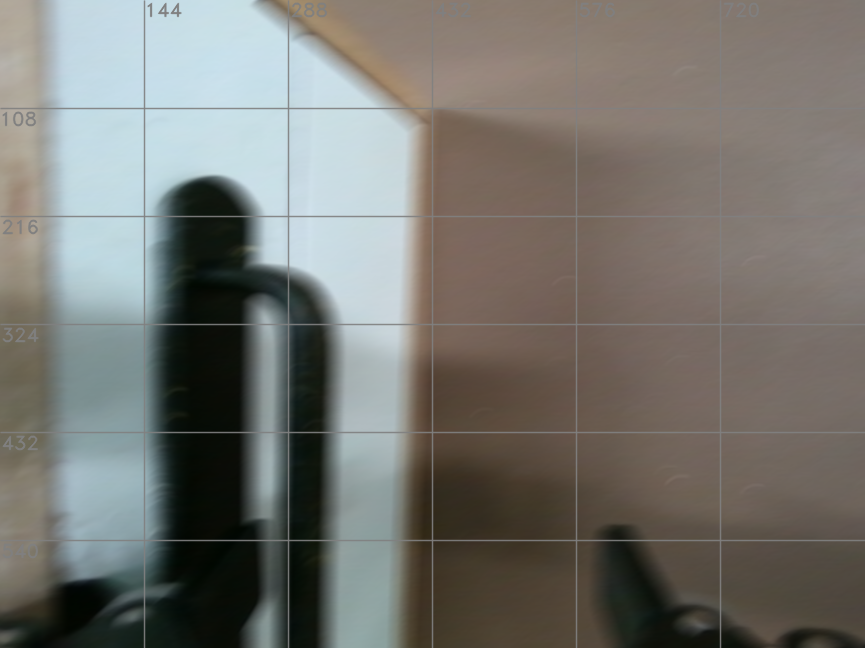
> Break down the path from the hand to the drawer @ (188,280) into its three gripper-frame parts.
Left 5.6 cm, then up 8.0 cm, then back 2.5 cm
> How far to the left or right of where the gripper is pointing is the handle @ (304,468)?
Left 2.8 cm
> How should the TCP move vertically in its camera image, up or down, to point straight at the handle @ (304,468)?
Up
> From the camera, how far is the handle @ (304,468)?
About 13.3 cm
